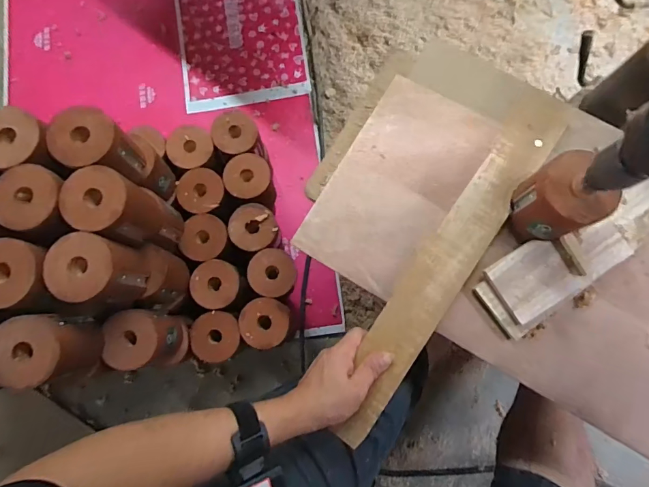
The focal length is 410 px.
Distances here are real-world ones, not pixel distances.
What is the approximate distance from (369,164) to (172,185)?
33.3 cm

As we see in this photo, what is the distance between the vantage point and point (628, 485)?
76.6 cm

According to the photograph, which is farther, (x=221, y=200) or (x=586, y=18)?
(x=586, y=18)

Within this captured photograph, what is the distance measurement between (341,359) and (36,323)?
13.22 inches

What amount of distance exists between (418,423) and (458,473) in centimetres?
11.2

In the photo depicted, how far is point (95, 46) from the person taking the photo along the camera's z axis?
3.064ft

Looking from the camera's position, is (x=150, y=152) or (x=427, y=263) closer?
(x=427, y=263)

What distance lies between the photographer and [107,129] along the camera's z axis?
486 mm

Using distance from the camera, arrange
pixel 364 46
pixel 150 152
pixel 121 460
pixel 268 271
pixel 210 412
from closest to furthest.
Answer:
pixel 121 460 → pixel 210 412 → pixel 150 152 → pixel 268 271 → pixel 364 46

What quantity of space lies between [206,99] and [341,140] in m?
0.499

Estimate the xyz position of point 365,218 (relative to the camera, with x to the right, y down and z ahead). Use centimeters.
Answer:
(5.3, -3.2, 52.6)

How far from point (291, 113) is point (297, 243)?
0.487 m

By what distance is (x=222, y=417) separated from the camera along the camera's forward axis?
15.54 inches

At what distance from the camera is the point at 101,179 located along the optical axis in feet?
1.556

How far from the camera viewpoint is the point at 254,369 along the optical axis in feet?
2.698

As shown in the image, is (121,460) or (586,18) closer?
(121,460)

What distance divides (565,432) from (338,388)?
37.2cm

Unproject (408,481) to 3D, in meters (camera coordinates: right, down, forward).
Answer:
(0.158, 0.446, 0.772)

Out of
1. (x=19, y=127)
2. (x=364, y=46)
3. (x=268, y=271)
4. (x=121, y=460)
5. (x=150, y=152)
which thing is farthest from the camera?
(x=364, y=46)

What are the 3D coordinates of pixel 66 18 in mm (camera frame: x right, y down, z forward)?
(-603, -525, 956)

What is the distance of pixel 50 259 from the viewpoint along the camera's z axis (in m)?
0.459

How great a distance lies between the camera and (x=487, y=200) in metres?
0.510

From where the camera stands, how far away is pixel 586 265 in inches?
18.96
